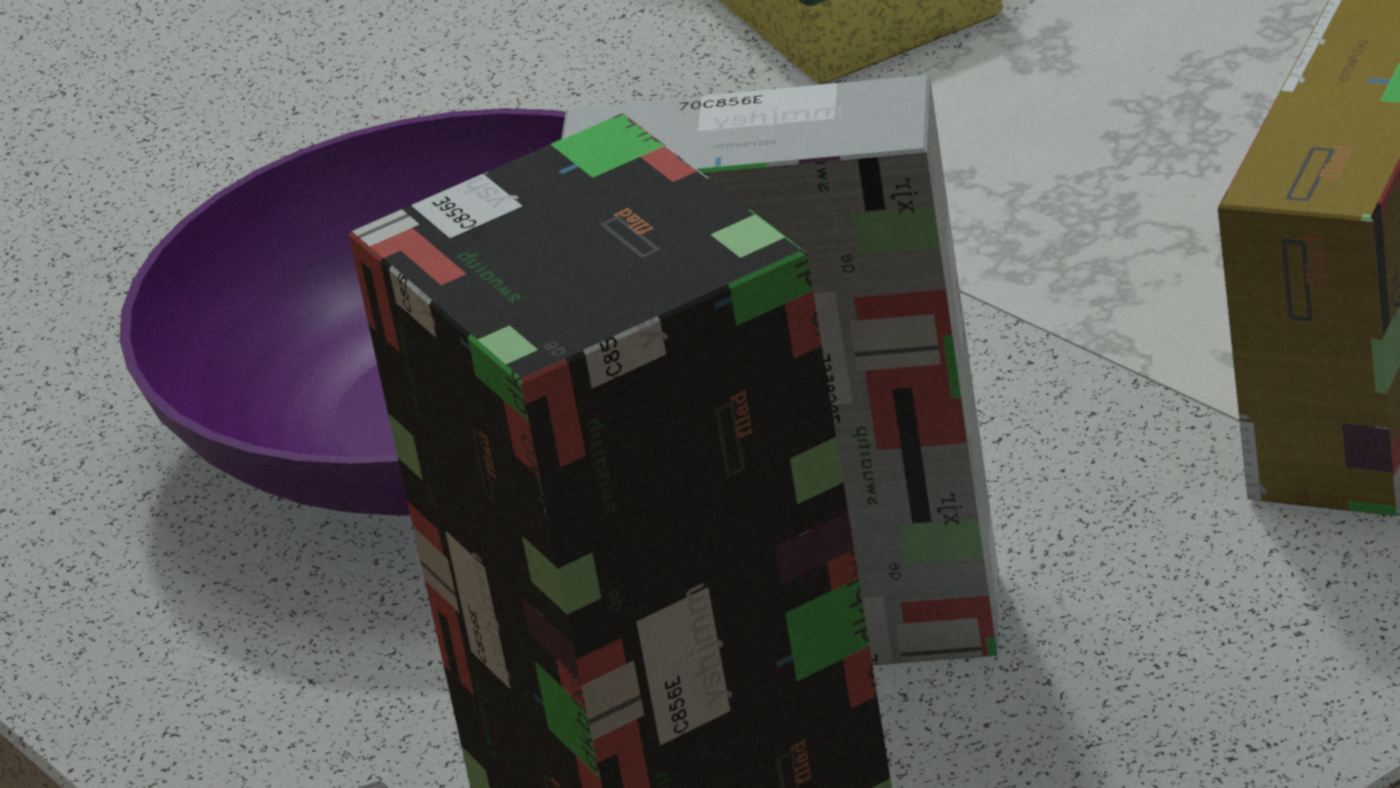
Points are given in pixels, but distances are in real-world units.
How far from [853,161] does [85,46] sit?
0.486 metres

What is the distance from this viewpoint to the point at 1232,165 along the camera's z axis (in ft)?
4.799

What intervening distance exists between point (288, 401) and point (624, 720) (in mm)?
363

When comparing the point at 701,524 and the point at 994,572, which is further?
the point at 994,572

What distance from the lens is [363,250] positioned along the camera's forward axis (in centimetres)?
108.0

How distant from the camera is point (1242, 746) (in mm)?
1243

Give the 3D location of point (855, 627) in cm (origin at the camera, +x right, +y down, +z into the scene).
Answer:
(3.4, 5.2, 110.5)

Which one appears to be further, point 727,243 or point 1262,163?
point 1262,163

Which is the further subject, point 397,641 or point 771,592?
point 397,641

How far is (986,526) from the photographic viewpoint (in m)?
1.286

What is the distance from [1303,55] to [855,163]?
0.178 m

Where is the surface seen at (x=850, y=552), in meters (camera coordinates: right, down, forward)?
(0.033, 0.035, 1.095)

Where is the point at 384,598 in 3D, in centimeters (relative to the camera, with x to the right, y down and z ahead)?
(-8.5, 5.5, 134.8)

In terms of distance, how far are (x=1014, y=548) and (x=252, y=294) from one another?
0.253m

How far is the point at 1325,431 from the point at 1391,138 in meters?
0.079

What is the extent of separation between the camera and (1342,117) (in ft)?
4.261

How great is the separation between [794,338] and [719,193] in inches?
1.50

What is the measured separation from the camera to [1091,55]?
1525mm

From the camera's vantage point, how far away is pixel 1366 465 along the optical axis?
1.304 meters

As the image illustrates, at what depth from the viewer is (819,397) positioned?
3.512ft

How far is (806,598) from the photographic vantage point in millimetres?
1094
